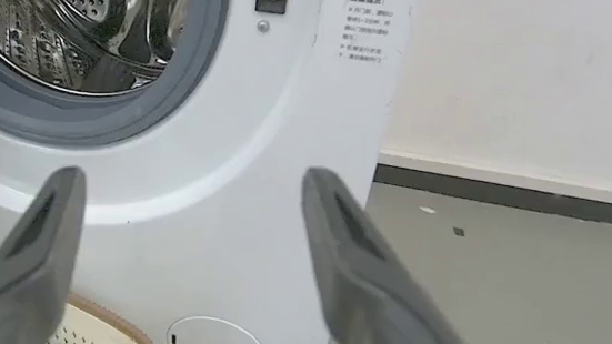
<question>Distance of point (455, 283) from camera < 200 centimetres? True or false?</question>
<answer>True</answer>
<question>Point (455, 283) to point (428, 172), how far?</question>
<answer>22.1 centimetres</answer>
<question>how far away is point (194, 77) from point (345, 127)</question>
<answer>12.7 centimetres</answer>
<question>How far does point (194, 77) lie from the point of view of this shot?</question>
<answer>43.8 centimetres</answer>
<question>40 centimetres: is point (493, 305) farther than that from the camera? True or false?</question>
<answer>True</answer>
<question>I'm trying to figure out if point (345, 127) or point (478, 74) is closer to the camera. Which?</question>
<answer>Point (345, 127)</answer>
